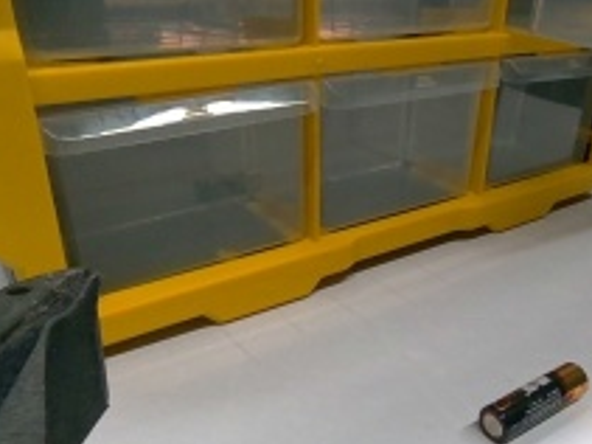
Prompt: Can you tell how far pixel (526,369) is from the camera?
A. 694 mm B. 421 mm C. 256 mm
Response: C

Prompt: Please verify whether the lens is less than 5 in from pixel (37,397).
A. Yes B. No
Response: A

